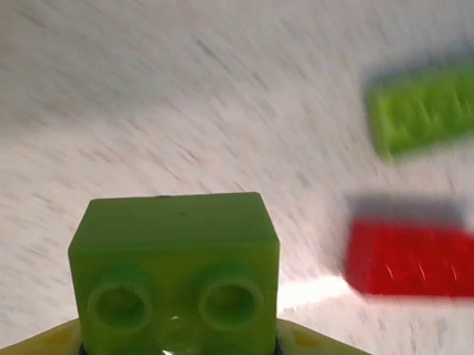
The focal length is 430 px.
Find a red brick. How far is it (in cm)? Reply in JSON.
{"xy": [424, 260], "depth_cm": 18.9}
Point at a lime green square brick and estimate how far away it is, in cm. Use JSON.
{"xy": [175, 293], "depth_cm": 6.8}
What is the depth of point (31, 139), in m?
0.180
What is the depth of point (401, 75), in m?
0.196
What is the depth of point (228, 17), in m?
0.182
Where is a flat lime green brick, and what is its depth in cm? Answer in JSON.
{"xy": [441, 104], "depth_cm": 19.2}
